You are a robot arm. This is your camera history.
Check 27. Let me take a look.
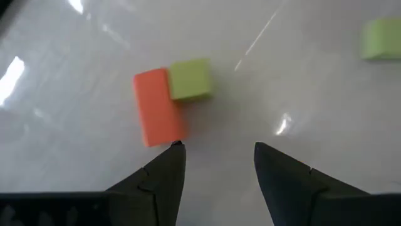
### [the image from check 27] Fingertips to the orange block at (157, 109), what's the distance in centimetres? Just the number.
6.9

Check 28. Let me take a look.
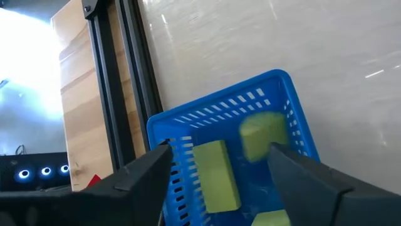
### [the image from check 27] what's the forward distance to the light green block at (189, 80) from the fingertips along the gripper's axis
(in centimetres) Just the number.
5.8

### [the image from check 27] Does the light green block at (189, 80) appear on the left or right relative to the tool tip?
left

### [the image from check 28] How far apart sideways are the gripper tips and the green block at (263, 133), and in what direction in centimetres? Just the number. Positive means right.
3.6

